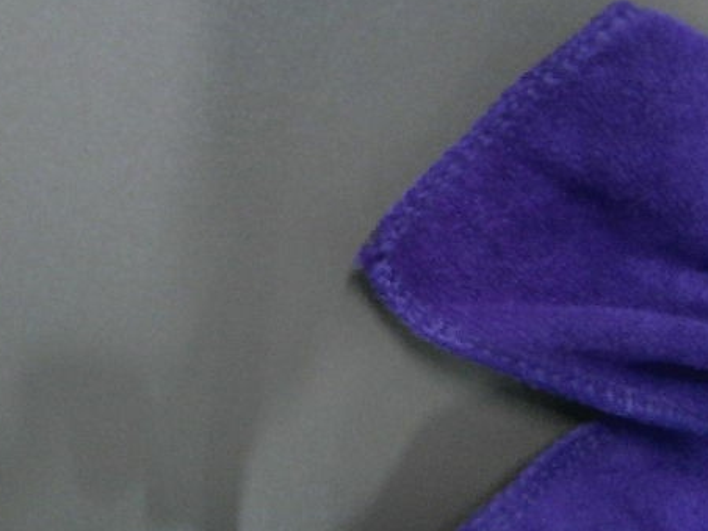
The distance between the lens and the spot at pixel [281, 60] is 14.8 cm.
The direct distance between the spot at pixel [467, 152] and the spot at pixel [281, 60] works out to 4.3 cm.
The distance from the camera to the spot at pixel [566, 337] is 14.9 cm.
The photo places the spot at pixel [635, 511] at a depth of 16.4 cm.
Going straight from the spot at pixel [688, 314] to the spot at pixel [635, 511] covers 4.5 cm.
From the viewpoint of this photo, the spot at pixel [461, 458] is 16.7 cm away.
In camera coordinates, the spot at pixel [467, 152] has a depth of 15.0 cm.
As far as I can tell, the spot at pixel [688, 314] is 15.5 cm from the camera.
